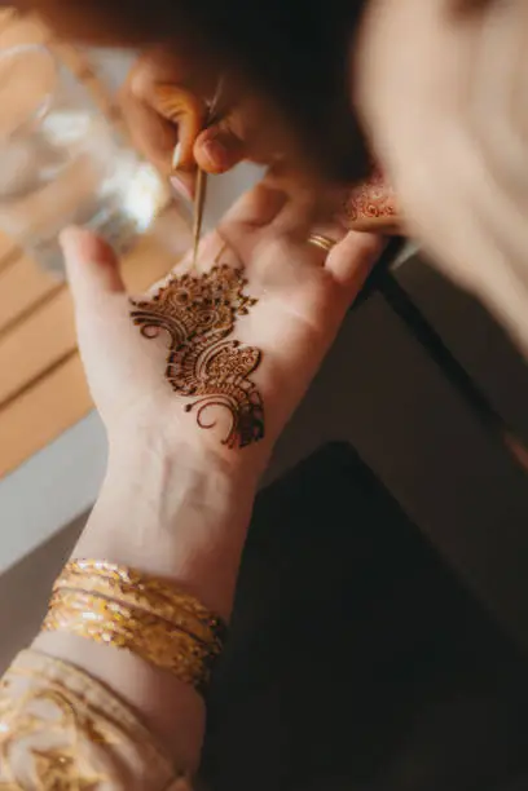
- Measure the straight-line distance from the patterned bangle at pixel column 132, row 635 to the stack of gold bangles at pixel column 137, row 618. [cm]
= 0.6
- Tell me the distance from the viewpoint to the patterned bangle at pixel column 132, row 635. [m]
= 0.446
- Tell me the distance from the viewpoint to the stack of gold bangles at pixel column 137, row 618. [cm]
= 44.9
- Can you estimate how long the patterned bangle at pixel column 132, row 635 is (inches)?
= 2.4
